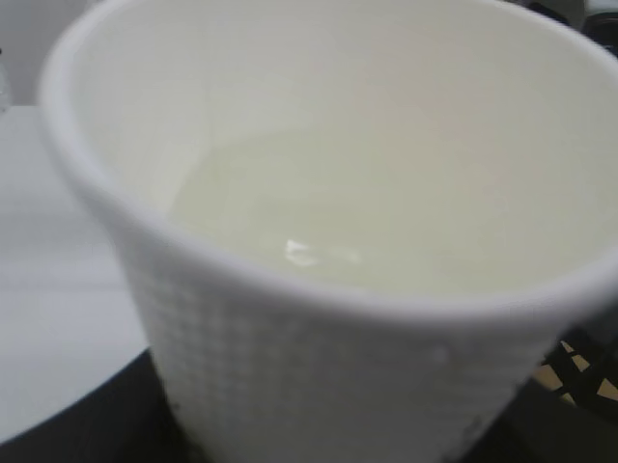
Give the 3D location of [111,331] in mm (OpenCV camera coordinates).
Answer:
(-141, 82, 341)

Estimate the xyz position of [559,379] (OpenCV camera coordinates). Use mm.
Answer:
(194, 127, 371)

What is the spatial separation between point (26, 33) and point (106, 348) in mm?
451

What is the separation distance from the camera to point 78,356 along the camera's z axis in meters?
0.321

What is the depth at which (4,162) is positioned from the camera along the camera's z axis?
489 mm

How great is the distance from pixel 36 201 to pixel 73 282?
122mm

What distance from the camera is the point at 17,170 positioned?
482 mm

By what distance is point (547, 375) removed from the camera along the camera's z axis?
37.3 cm

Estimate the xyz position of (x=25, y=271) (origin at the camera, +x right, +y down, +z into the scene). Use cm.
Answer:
(-22.0, 4.3, 37.1)

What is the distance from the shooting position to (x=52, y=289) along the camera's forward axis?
14.29 inches

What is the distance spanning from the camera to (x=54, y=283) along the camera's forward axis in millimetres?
368

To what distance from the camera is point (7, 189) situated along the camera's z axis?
45.1 centimetres

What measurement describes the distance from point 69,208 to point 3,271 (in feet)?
0.310

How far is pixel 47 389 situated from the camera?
299 millimetres

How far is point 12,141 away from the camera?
1.723 ft
